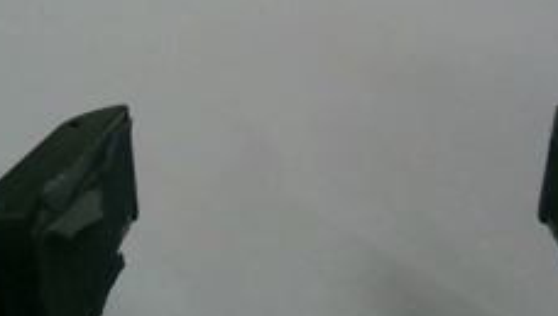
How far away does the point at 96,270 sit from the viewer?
84mm

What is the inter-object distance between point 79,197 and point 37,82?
0.543ft

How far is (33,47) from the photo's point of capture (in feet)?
0.774

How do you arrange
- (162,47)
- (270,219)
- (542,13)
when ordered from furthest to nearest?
(162,47), (542,13), (270,219)

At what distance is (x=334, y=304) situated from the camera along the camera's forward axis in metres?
0.147

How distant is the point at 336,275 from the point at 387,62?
0.081 meters

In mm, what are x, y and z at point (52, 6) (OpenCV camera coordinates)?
(-109, -73, 252)

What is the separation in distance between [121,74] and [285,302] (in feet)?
0.387

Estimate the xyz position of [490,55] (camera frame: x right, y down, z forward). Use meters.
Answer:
(0.074, -0.036, 0.183)

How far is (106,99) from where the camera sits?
0.208 meters

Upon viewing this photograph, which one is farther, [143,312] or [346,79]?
[346,79]

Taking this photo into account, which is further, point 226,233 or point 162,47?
point 162,47

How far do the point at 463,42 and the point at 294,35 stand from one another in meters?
0.064

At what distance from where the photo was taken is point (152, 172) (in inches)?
7.23

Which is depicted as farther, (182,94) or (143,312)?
(182,94)

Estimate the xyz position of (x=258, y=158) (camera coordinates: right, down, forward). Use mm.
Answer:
(-7, 0, 178)

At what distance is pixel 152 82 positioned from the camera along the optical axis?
8.21 inches

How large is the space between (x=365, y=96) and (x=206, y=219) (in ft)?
0.223

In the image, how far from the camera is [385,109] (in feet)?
0.587

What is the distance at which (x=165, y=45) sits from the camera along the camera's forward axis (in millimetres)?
219

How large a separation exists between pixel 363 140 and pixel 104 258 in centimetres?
10.5

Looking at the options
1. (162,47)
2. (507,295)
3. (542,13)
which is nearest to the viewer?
(507,295)

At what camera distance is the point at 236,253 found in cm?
16.1
